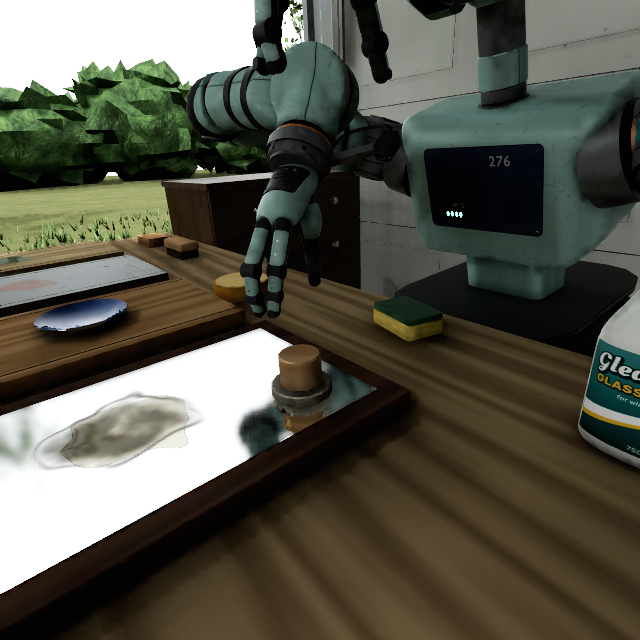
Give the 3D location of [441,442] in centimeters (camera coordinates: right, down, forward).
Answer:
(11.3, 11.4, 38.1)

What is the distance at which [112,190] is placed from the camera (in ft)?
56.27

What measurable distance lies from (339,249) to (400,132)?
1.27m

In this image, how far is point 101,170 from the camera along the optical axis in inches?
911.00

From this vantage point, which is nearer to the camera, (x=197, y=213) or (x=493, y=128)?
(x=493, y=128)

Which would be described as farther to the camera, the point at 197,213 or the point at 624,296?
the point at 197,213

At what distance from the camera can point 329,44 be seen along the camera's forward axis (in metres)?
2.17

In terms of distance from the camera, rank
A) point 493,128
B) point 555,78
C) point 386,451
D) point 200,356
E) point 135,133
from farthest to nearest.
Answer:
point 135,133 > point 555,78 > point 493,128 > point 200,356 > point 386,451

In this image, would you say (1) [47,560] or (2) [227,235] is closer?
(1) [47,560]

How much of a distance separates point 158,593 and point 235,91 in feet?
1.58

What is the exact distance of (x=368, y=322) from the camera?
25.75 inches

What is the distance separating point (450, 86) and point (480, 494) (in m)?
1.98

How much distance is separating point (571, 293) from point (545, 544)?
1.869 ft

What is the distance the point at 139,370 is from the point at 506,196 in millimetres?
554

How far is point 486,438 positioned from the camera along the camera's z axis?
38.3 cm

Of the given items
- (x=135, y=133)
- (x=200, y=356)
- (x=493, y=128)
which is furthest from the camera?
(x=135, y=133)

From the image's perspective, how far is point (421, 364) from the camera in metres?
0.52

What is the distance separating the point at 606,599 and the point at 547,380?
26.2 cm

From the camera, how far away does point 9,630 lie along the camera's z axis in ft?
0.74

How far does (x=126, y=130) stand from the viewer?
20935 mm

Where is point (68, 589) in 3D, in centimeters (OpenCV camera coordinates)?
(-14.9, 16.0, 24.3)

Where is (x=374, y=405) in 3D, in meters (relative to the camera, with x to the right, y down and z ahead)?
(0.054, 0.084, 0.403)

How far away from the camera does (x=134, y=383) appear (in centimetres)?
46.4
